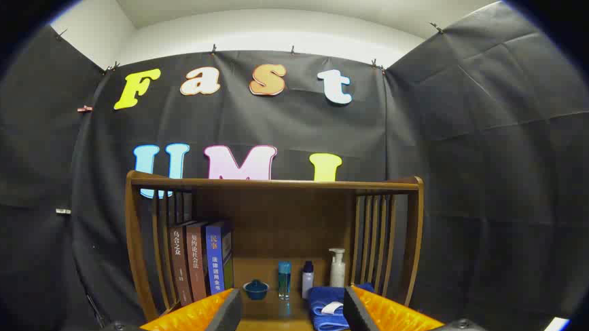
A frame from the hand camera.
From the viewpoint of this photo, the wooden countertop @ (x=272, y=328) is 0.37 m away.
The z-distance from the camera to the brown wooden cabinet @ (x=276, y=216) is 0.67 m.
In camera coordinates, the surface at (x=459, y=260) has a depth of 0.62 m.
